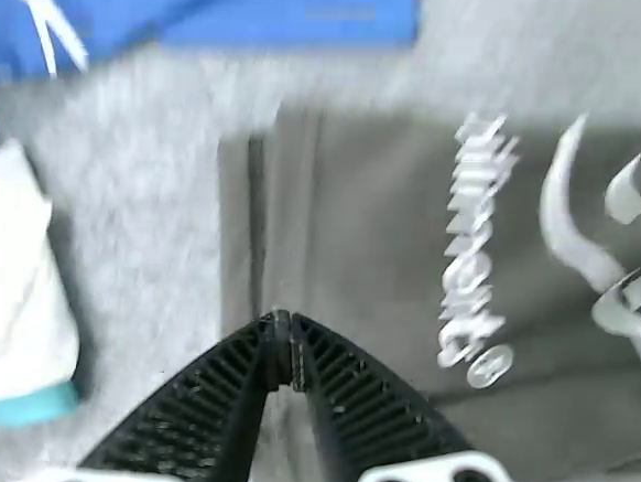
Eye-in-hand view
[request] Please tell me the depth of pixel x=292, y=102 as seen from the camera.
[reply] 8.0 inches
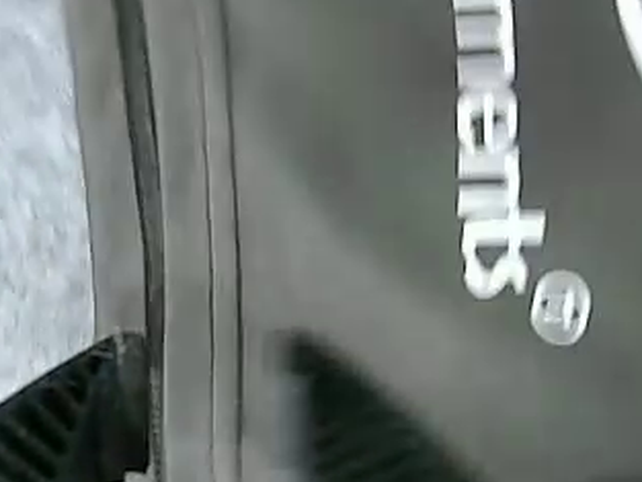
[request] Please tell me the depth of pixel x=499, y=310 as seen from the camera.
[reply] 8.7 inches
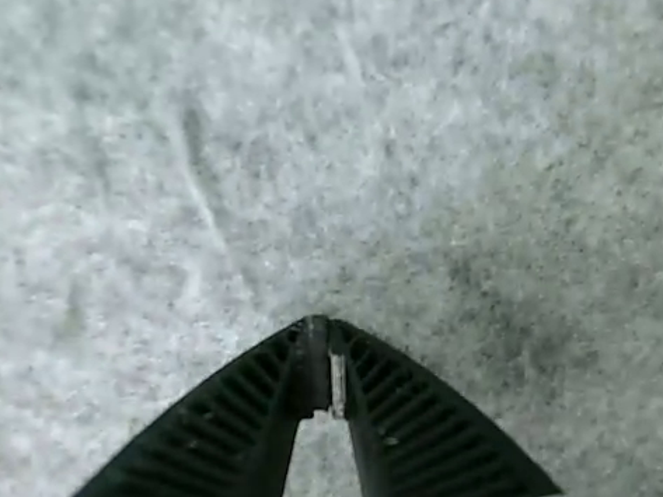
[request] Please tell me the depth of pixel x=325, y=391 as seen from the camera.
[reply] 4.7 inches
